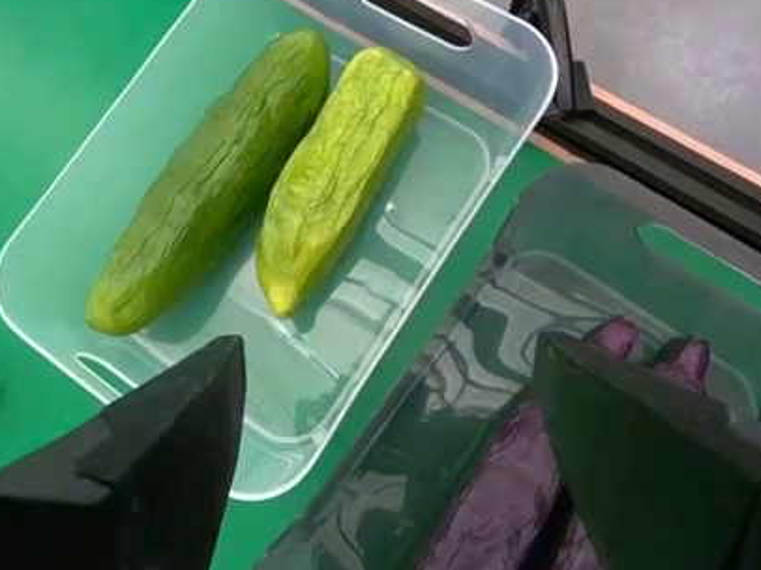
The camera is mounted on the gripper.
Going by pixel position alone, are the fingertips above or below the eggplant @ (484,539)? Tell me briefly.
The fingertips appear above the eggplant @ (484,539) in the picture.
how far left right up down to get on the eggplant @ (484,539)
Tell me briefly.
The offset is 0.047 m to the right and 0.111 m down.
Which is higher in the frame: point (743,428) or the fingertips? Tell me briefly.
In the frame, the fingertips appear higher than point (743,428).
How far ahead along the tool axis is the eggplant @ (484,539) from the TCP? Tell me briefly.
Approximately 0.070 m.
